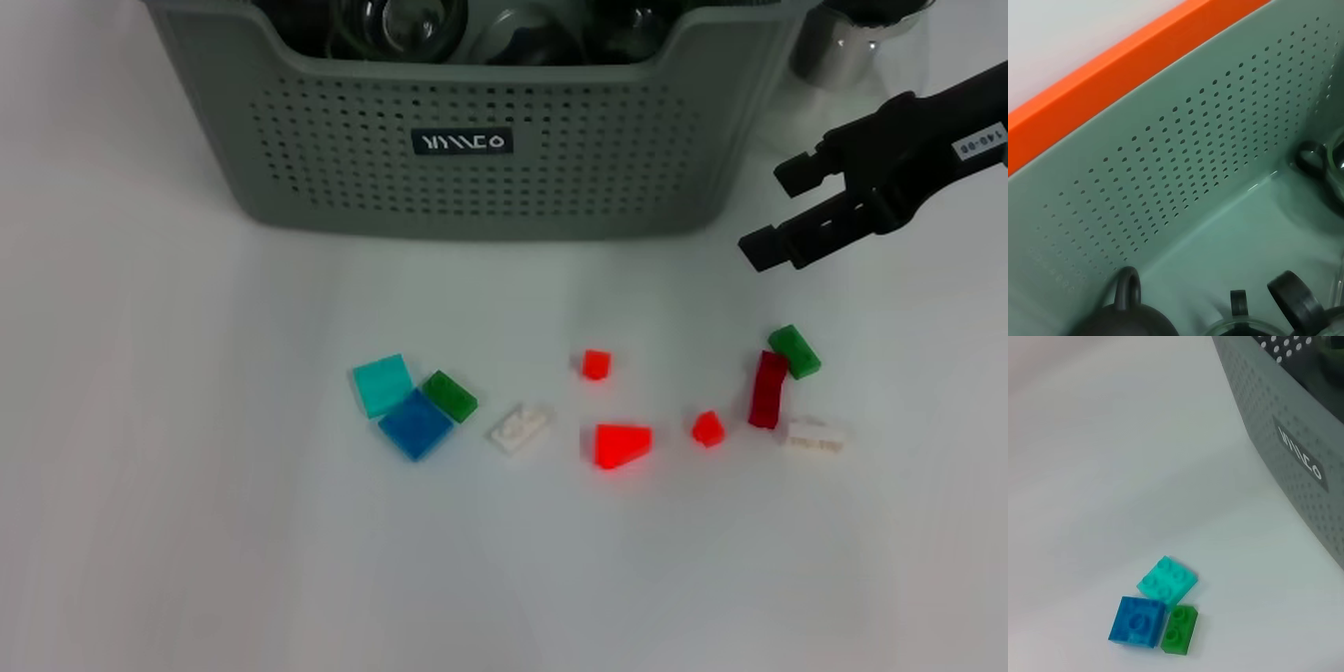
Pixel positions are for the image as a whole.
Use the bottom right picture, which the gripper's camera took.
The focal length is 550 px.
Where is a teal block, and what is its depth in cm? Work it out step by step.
Position in the image: (1167, 580)
Edge pixels: (1153, 599), (1184, 564)
Size in the image = sqrt((1184 - 1153)^2 + (599 - 564)^2) = 47 px
Real size: about 3.2 cm
Distance = focal length * real size / size in the image = 550 * 3.2 / 47 = 37.4 cm
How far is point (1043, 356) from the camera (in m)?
0.644
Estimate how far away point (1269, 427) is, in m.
0.337
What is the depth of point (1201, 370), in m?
0.544
